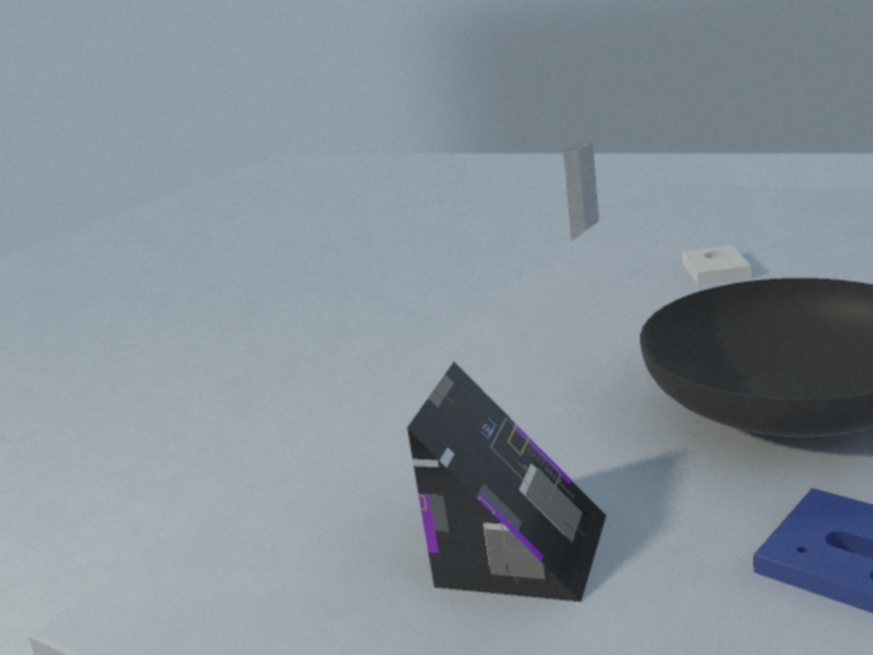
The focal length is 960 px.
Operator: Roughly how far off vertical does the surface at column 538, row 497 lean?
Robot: 39 deg
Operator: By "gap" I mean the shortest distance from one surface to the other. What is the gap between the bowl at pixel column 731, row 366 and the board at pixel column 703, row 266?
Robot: 16.9 centimetres
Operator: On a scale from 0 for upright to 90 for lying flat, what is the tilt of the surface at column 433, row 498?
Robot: 0 deg
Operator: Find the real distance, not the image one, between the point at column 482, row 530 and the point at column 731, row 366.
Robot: 33.9 centimetres
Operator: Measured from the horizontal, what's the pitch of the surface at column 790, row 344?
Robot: 29 deg
